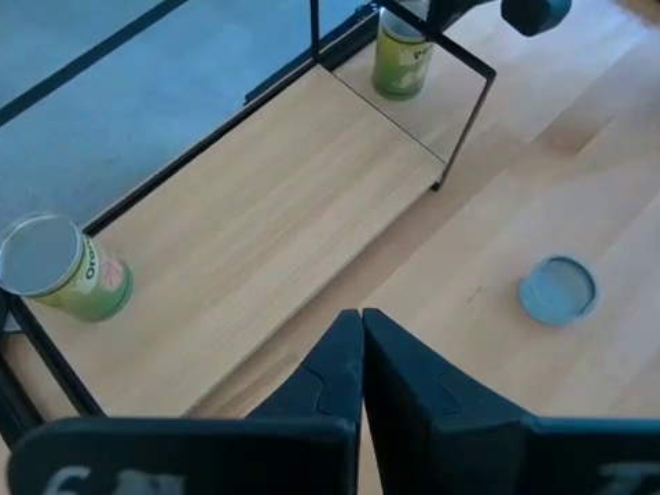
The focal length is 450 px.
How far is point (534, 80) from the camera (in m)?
0.568
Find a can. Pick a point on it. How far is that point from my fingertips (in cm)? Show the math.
Where the fingertips would meet: at (355, 330), depth ≈ 11.0 cm
Can: at (52, 267), depth ≈ 33.6 cm
Ahead = object depth − fingertip depth = 33.6 − 11.0 = 22.6 cm
Right of the fingertips ≈ -20.9 cm
Down from the fingertips ≈ -0.8 cm
Total distance = √(ahead² + right² + down²) = √(22.6² + (-20.9)² + (-0.8)²) = 30.8 cm
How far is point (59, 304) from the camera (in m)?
0.359
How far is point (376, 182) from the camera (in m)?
0.465
